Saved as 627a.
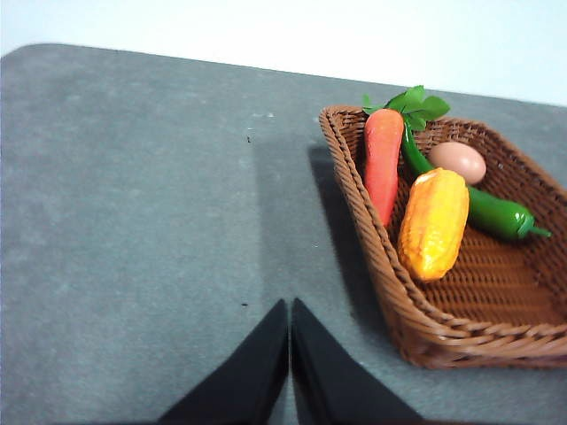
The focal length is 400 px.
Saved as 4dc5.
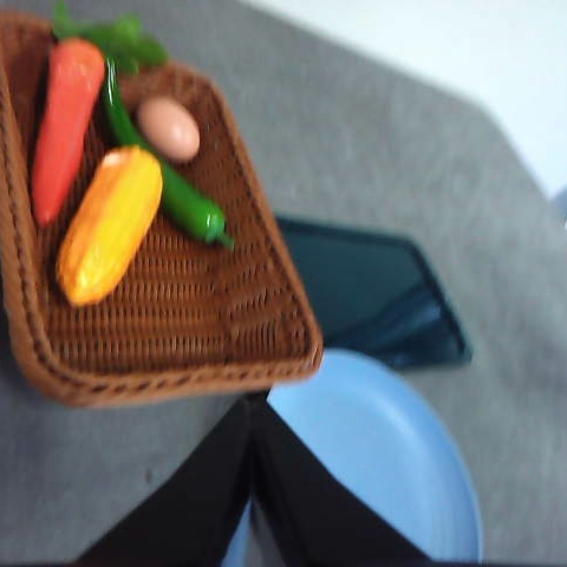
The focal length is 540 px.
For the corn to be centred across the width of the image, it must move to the right.
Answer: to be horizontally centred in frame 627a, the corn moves left.
